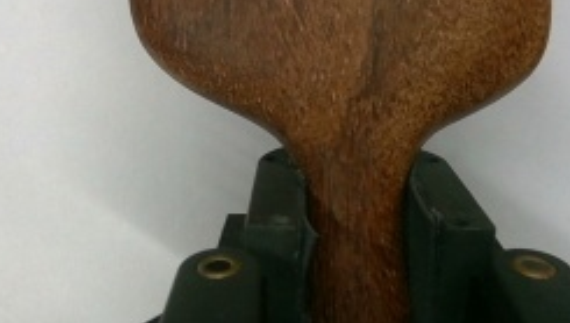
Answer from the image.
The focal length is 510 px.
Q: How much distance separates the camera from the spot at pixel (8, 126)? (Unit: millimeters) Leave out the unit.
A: 159
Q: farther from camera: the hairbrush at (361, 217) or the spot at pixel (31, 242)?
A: spot at pixel (31, 242)
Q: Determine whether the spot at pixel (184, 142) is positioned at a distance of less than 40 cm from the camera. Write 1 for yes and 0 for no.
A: 1
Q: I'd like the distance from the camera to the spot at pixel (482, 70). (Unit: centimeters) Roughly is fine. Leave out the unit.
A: 8
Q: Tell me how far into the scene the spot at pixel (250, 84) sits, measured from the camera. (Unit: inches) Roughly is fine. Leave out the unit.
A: 3
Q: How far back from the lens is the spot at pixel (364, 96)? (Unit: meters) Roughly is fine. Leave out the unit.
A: 0.08
